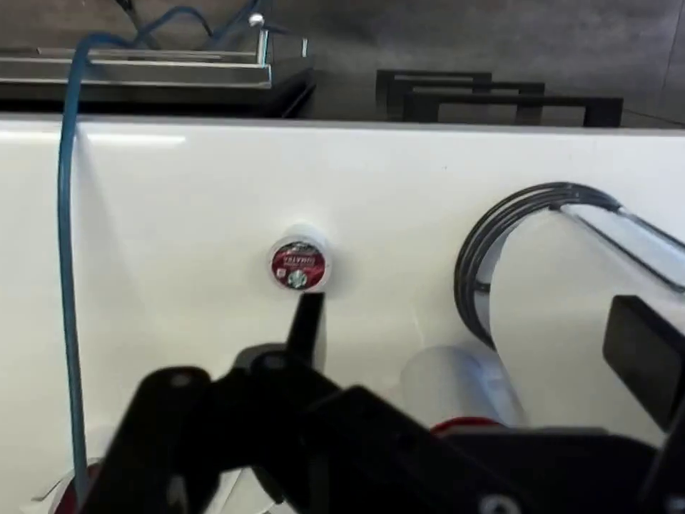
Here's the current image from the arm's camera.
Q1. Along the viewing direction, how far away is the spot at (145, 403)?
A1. Approximately 10.1 centimeters.

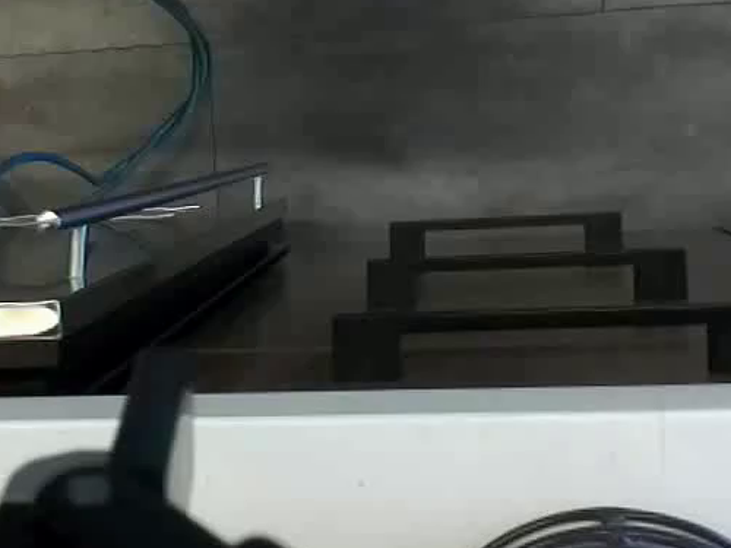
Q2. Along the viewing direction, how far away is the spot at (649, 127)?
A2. Approximately 125.0 centimeters.

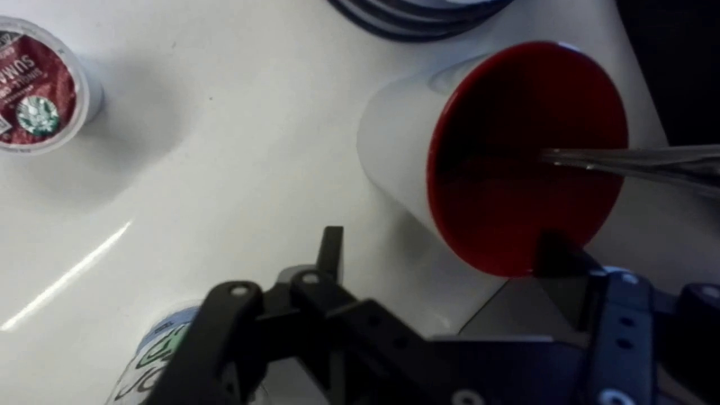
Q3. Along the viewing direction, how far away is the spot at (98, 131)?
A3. Approximately 20.3 centimeters.

